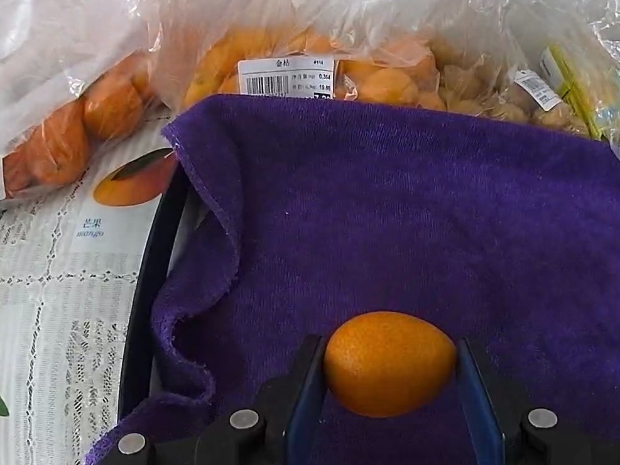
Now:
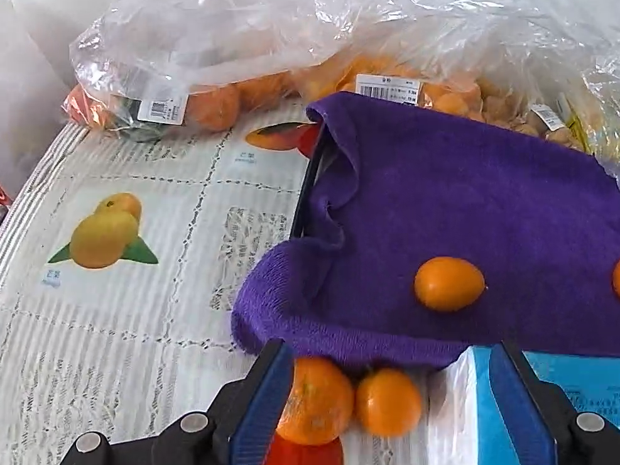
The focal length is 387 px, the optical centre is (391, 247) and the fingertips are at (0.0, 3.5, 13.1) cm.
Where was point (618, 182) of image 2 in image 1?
out of view
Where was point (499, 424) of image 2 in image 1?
out of view
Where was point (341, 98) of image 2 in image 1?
[211, 106]
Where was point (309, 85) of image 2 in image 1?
[170, 87]
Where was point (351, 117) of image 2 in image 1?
[229, 134]
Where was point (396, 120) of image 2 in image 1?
[300, 126]
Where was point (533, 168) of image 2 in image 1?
[520, 167]
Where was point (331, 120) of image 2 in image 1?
[187, 152]
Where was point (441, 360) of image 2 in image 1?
out of view
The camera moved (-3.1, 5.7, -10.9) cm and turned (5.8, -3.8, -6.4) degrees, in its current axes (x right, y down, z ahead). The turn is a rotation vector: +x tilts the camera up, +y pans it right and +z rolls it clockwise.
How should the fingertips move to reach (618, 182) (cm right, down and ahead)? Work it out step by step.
Same point in image 1: out of view, so can't triangulate
Depth by eye ≈ 28.0 cm
Right of the camera ≈ 19.0 cm
Down from the camera ≈ -5.4 cm
From the fingertips = (right, down, depth) - fingertips = (19.0, -5.4, 28.0) - (0.0, 3.5, 13.1) = (19.0, -8.9, 14.9) cm
Between the fingers? no
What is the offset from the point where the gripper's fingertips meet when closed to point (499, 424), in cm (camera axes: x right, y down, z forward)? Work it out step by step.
Same point in image 1: out of view, so can't triangulate
Depth by eye ≈ 13.9 cm
Right of the camera ≈ 4.3 cm
Down from the camera ≈ 7.1 cm
From the fingertips = (right, down, depth) - fingertips = (4.3, 7.1, 13.9) - (0.0, 3.5, 13.1) = (4.3, 3.6, 0.8) cm
Between the fingers? no
